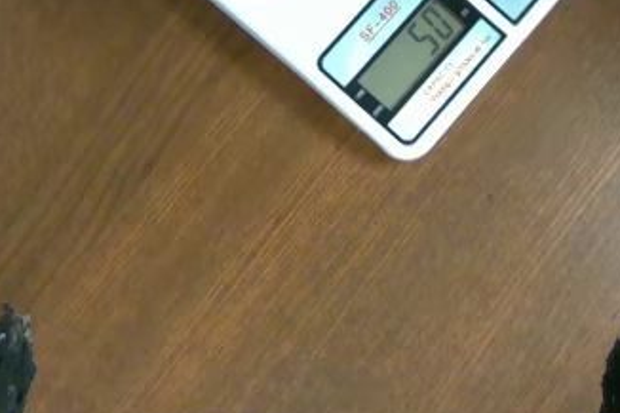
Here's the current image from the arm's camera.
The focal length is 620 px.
- please estimate depth for the scale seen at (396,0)
a: 0.598 meters
b: 0.276 meters
- b
- Right or left: which way to slide the gripper toward the scale?
a: right
b: left
- a
- How far up or down in the gripper frame must the TCP shift to be aligned with the scale (meters)?
- Up 0.008 meters
